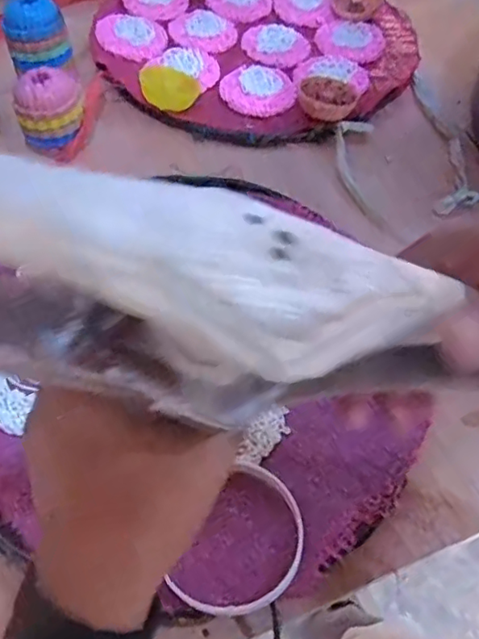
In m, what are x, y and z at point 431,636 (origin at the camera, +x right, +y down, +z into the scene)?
(0.389, 0.639, 1.207)

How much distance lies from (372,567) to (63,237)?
321 millimetres

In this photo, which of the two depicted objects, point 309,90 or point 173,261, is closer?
point 173,261

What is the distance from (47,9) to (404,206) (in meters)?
0.399

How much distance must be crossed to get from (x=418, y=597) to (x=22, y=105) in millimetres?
1197

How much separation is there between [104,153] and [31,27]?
142mm

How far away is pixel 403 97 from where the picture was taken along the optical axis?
24.31 inches

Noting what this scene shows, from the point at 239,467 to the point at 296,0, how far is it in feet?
1.940

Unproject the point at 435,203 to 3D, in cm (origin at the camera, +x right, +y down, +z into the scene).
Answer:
(18.5, -10.9, 53.7)

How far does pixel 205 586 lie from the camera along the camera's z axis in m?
0.339

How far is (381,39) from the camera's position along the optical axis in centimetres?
66.1

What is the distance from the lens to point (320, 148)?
56.0cm

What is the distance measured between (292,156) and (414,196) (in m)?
0.123

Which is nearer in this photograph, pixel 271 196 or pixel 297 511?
pixel 297 511

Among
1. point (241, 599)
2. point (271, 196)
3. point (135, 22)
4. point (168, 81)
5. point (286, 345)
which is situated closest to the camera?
point (286, 345)

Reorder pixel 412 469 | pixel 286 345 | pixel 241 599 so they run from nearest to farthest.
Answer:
pixel 286 345, pixel 241 599, pixel 412 469

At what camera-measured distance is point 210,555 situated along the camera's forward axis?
1.149 ft

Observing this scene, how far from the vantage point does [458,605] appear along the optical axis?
47.98 inches

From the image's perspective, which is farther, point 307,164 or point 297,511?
point 307,164

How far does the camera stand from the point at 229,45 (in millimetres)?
641

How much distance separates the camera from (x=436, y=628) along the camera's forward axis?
121.1 centimetres

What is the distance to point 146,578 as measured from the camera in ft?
0.648

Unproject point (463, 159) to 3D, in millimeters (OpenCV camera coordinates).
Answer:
(226, -162, 576)
